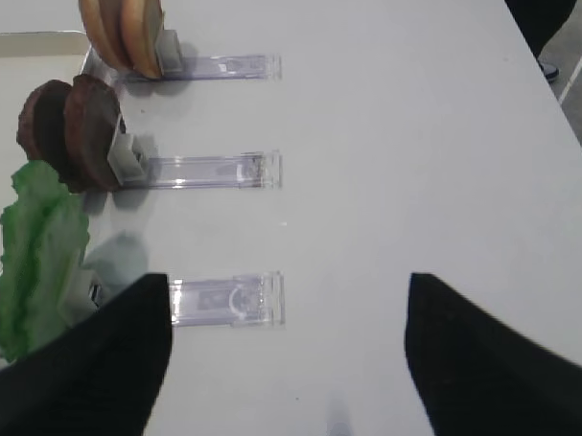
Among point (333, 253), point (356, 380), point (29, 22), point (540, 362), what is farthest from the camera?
point (29, 22)

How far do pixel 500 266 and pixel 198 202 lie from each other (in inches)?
9.65

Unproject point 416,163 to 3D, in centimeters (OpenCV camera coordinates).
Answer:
(11.2, -4.9, 41.8)

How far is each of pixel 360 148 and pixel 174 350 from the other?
0.776ft

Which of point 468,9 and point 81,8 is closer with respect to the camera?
point 81,8

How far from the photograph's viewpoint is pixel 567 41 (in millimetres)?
1731

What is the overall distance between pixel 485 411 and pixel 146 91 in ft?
1.553

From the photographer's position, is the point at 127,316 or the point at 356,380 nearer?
the point at 127,316

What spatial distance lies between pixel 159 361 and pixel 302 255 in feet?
0.840

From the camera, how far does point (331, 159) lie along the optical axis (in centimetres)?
42.4

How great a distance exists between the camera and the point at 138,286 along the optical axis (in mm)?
108

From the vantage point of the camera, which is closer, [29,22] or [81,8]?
[81,8]

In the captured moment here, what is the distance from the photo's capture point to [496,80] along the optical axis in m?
0.479

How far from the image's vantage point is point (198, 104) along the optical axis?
0.470 meters

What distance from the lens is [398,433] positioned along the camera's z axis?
292 millimetres

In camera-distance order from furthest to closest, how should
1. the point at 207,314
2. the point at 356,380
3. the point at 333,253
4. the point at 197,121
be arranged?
1. the point at 197,121
2. the point at 333,253
3. the point at 207,314
4. the point at 356,380

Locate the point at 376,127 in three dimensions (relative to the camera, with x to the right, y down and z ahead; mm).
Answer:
(81, -86, 445)

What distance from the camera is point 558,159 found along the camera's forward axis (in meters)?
0.415

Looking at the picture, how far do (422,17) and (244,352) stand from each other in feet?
1.441

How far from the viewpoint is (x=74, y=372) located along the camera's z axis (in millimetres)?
74

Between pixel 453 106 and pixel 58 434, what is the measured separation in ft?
1.502

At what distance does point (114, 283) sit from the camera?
35.7 cm

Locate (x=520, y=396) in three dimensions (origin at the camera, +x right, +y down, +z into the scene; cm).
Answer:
(3.3, 2.5, 6.8)
